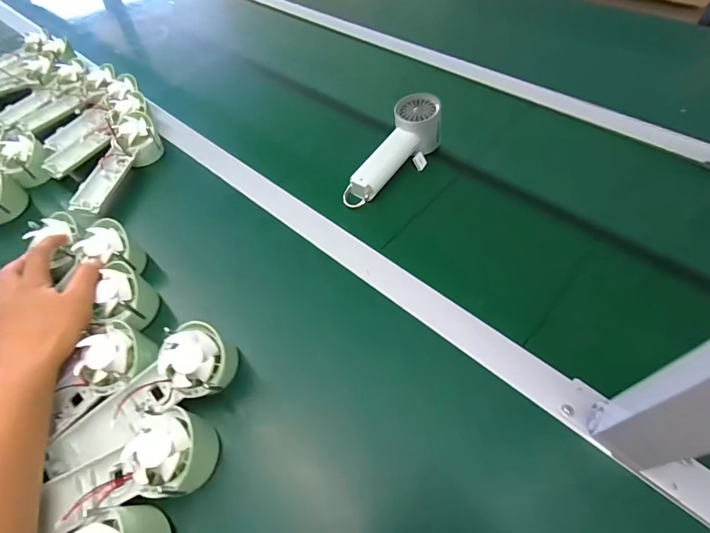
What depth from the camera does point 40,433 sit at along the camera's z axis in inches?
11.75

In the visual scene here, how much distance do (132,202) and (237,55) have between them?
487 mm

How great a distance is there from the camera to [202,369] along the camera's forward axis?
330 millimetres

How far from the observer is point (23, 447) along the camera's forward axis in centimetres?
28.2

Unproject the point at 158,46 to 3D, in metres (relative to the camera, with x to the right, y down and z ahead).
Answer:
(-0.449, -0.503, 0.863)

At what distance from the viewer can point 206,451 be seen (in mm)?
326

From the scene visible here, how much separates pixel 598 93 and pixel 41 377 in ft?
2.96

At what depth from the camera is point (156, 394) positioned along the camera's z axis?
0.34 metres

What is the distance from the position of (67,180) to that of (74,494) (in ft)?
1.46

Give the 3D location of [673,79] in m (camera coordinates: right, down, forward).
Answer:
(0.475, -0.279, 0.579)

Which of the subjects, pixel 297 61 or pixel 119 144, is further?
pixel 297 61

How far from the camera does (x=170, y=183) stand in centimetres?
56.5

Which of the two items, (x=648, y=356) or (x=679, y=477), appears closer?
(x=679, y=477)

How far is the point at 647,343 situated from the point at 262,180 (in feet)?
1.61

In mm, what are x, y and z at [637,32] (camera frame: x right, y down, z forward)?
(448, -371, 615)

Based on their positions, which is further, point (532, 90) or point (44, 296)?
point (532, 90)

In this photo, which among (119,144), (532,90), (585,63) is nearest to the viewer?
(119,144)

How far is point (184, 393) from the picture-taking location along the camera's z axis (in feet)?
1.10

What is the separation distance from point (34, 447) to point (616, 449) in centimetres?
46.5

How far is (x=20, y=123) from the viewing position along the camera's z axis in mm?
587

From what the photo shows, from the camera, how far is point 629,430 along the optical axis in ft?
1.07

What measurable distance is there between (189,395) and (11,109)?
61.9 cm

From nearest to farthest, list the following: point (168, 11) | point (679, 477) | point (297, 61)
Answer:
point (679, 477), point (297, 61), point (168, 11)
